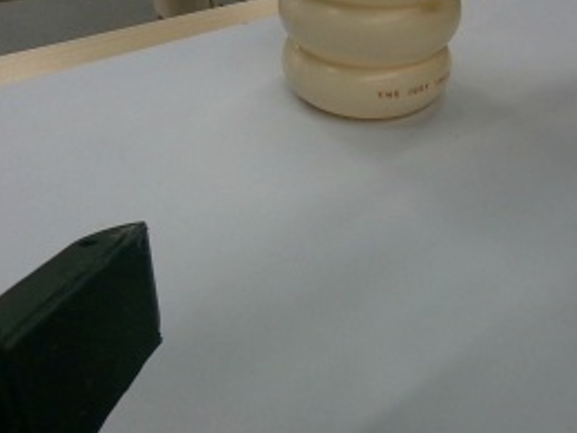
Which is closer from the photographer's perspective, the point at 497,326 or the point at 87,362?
the point at 87,362

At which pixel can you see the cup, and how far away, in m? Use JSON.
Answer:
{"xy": [370, 36], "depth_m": 0.239}

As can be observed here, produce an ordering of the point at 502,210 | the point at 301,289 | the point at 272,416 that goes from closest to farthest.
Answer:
1. the point at 272,416
2. the point at 301,289
3. the point at 502,210

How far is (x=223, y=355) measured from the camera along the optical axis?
176 mm

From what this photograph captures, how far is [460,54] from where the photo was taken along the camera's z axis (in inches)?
13.31

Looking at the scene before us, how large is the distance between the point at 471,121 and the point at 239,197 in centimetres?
14.6

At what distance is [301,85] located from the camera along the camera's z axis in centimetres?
28.1

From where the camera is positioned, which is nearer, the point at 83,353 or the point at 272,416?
the point at 83,353

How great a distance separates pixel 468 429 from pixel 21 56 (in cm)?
41.2

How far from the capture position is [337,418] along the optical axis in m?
0.157

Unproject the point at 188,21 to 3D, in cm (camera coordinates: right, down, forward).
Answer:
(-9.0, -17.7, 44.9)

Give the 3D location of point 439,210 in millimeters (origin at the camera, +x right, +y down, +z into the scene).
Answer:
(72, -3, 223)

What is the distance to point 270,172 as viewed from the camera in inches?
9.80

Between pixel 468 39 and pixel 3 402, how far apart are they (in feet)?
1.245

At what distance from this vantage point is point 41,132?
11.08 inches

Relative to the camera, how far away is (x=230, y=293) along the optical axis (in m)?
0.196

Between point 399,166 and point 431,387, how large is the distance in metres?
0.121

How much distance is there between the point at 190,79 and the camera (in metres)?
0.323
